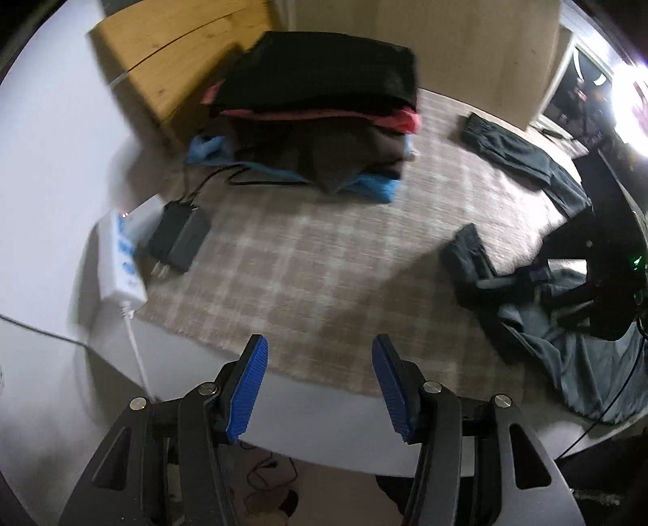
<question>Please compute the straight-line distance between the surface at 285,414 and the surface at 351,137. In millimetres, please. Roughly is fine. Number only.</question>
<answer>288</answer>
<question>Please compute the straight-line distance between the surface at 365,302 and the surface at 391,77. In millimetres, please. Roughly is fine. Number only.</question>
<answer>239</answer>
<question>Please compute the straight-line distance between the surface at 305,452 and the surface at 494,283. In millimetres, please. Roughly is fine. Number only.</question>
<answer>248</answer>
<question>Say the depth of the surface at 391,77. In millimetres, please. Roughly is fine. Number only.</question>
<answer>191</answer>
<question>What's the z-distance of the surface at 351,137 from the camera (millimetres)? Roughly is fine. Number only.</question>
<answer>231</answer>
